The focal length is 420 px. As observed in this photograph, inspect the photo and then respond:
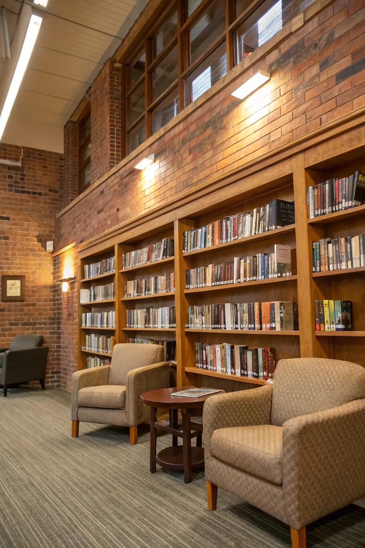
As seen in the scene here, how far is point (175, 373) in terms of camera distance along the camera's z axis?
14.2 feet

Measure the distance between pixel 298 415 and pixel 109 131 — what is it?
15.5ft

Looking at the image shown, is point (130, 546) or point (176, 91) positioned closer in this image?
point (130, 546)

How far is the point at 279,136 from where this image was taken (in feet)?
10.1

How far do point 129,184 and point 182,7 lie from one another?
81.1 inches

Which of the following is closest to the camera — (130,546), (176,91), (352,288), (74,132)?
(130,546)

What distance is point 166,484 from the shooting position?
9.02 feet

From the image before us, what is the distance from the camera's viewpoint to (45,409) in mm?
5383

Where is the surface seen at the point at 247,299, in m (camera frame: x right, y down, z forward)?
(0.56, 0.22, 3.55)

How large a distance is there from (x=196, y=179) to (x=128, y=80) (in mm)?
2900

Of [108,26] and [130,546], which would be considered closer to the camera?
[130,546]

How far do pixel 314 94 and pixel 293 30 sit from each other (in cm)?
55

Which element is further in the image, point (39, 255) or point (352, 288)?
point (39, 255)

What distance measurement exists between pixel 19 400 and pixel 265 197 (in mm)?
4626

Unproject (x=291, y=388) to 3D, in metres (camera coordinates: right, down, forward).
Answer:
(0.66, 0.69, 2.52)

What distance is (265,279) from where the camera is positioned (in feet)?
10.1

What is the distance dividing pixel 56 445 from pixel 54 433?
1.47 feet

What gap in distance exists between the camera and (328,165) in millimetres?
2756

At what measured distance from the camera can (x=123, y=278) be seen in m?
5.26

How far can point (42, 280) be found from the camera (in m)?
7.80

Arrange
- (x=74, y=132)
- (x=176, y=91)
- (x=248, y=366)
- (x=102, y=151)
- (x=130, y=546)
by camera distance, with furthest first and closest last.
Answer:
(x=74, y=132)
(x=102, y=151)
(x=176, y=91)
(x=248, y=366)
(x=130, y=546)

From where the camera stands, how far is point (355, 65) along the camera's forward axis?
2.54 m

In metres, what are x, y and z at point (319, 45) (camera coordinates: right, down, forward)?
(0.92, -1.53, 2.79)
